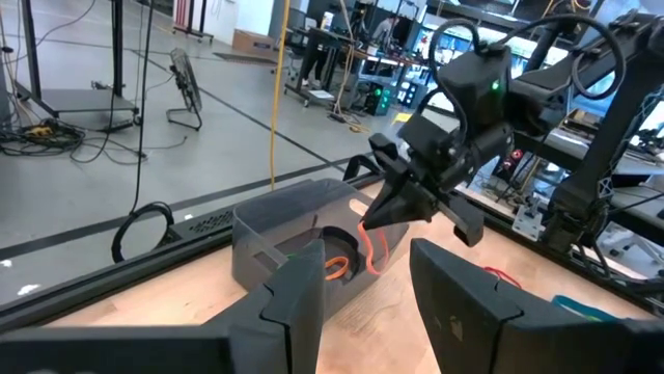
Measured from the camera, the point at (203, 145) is 2.61 m away.
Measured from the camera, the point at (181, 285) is 0.34 m away.
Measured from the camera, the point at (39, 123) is 2.10 m away.
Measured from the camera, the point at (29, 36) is 2.04 m away.
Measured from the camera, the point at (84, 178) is 1.83 m away.
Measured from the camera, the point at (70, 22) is 3.82 m away.
